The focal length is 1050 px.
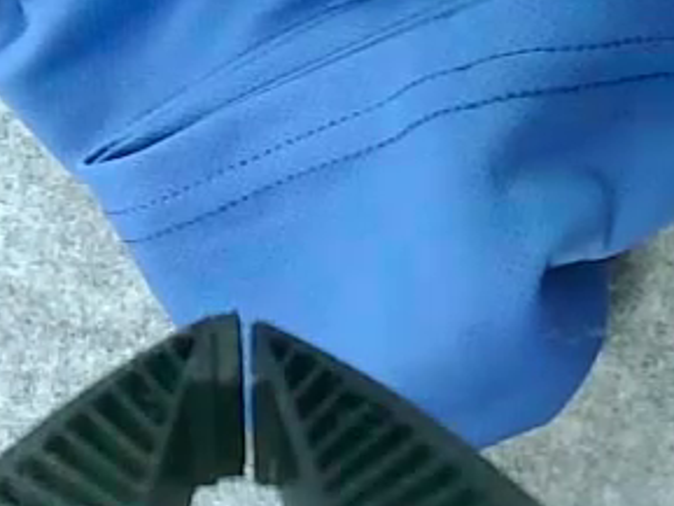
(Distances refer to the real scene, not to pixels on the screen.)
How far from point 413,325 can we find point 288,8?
0.065 metres

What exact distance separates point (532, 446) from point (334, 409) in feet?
0.438

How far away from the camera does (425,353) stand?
189 mm

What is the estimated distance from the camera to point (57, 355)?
26.2cm

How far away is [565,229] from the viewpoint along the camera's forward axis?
6.93 inches

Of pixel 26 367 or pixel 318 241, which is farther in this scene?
pixel 26 367

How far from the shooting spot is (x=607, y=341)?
23.0 centimetres

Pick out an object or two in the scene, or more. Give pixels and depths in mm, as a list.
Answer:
- crumpled blue shirt (350, 120): 190 mm

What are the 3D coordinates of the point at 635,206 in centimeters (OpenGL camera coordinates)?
(5.3, 0.8, -18.8)

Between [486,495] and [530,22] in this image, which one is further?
[530,22]

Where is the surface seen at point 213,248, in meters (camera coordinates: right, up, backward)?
(-0.025, 0.001, -0.208)

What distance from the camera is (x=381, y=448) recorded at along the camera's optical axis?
10.7 centimetres

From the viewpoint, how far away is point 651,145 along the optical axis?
18.5 cm

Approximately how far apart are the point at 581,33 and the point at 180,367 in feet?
0.303

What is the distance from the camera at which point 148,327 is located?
25.5 centimetres

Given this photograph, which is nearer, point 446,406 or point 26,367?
point 446,406

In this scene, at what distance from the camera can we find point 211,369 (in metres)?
0.122

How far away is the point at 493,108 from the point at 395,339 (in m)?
0.046
